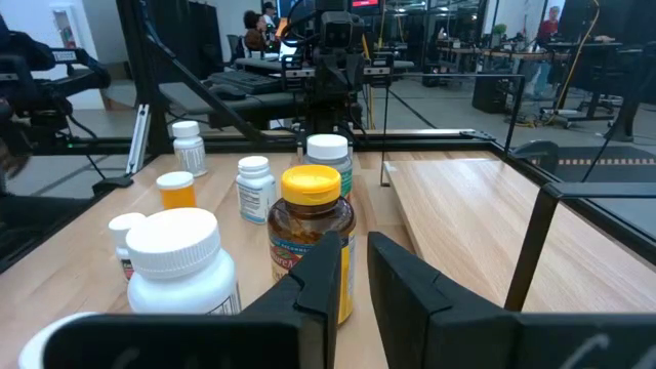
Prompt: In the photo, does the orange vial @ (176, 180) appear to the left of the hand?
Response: yes

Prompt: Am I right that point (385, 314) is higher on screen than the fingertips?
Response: no

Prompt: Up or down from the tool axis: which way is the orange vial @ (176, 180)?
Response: down

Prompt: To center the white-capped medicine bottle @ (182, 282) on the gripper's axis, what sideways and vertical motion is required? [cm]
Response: left 9.2, then down 6.3

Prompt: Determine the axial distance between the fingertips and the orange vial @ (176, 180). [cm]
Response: 30.6

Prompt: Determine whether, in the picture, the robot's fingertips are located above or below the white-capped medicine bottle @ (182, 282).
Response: above

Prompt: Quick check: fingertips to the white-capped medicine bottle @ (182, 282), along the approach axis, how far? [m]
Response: 0.062

